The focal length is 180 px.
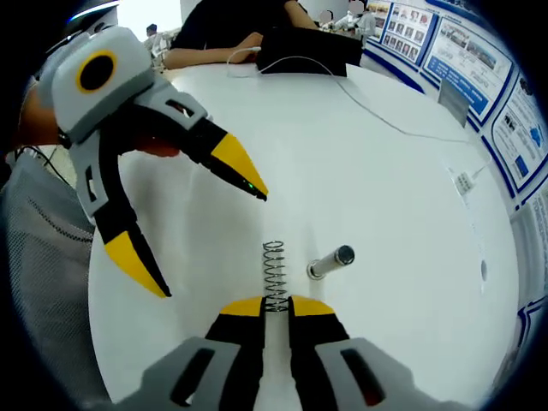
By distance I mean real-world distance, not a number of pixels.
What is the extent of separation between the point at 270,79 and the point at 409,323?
0.446m

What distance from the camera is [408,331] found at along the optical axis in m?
0.116

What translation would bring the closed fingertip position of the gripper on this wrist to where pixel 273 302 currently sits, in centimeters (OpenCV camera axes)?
(-0.7, 0.8, 0.1)

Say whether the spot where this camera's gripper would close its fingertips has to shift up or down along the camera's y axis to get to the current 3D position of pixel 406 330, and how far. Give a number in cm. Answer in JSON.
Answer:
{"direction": "down", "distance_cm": 5.8}

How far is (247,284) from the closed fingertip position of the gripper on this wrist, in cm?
3.0

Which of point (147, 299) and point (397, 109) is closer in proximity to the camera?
point (147, 299)

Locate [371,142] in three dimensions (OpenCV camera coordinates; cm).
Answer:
(13.7, -10.1, 22.5)

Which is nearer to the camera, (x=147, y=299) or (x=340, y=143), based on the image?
(x=147, y=299)

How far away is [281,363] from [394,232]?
0.167 meters

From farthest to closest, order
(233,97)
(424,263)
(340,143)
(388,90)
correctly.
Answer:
(388,90), (233,97), (340,143), (424,263)

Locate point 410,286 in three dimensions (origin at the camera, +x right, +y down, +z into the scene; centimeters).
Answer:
(13.8, 7.7, 13.8)

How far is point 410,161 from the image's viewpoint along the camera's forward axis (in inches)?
8.66

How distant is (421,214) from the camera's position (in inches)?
7.01

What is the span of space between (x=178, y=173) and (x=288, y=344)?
0.650ft

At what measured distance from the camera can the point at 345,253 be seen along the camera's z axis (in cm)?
9.2

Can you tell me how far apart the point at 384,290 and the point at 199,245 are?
0.174 metres

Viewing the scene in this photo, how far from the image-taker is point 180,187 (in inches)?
6.61

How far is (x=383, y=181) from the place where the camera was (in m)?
0.193

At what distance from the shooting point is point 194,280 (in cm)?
13.1

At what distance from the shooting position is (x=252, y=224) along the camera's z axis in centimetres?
15.7

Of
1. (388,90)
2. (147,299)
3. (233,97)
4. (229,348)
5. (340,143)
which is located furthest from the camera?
(388,90)

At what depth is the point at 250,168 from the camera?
109 millimetres

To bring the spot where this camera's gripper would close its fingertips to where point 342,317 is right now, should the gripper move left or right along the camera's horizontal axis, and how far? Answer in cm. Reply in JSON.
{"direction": "right", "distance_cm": 5.0}

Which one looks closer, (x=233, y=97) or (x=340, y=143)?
(x=340, y=143)

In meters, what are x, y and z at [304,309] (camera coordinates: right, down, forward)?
(0.014, 0.052, 0.085)

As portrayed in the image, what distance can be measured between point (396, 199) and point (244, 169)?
7.12 inches

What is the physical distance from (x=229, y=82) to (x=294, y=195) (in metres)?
0.286
